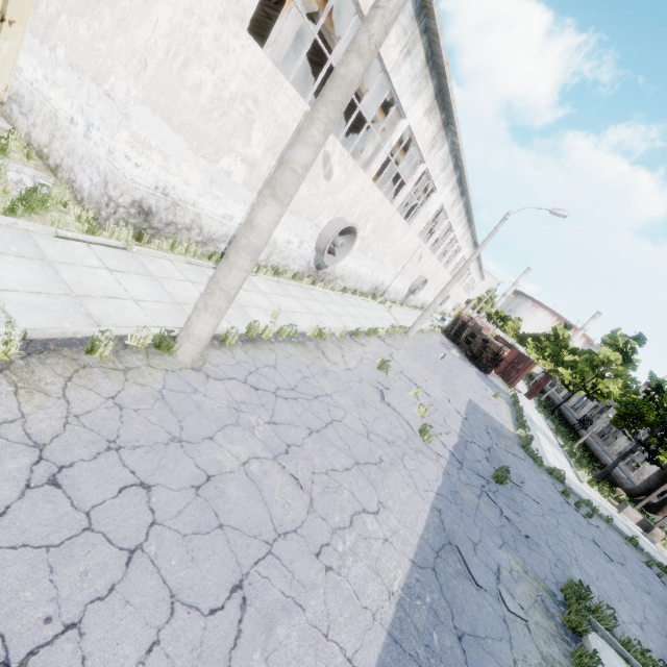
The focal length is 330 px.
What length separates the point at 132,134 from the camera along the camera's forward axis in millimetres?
7359

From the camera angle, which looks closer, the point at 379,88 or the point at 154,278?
the point at 154,278

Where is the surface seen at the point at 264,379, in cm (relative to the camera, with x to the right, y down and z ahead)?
(-142, 95, 683)

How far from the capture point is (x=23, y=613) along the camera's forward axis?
2.40m

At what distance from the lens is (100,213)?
26.0 feet

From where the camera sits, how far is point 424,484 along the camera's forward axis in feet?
24.0

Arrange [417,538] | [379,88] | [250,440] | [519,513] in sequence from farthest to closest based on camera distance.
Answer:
[379,88], [519,513], [417,538], [250,440]

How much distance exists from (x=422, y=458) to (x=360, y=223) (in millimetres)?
11769

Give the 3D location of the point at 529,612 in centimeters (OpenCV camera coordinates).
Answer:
(346, 491, 588)

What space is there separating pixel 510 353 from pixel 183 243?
3242 cm

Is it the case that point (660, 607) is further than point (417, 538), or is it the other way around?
point (660, 607)

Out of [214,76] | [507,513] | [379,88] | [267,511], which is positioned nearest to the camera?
[267,511]

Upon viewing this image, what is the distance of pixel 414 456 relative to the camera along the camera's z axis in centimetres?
805

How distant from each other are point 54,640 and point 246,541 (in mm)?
1764

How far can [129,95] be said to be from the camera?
24.2ft

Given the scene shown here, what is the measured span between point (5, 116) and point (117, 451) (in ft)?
40.0

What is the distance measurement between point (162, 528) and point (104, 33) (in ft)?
34.6

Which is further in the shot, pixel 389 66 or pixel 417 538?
pixel 389 66

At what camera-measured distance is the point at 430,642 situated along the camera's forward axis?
420cm

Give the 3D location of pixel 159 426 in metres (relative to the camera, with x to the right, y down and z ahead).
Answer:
(-2.28, 1.23, 4.39)

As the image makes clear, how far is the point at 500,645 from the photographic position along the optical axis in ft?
15.9

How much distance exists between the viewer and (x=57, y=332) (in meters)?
4.48

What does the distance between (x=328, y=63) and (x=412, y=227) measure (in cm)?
1338
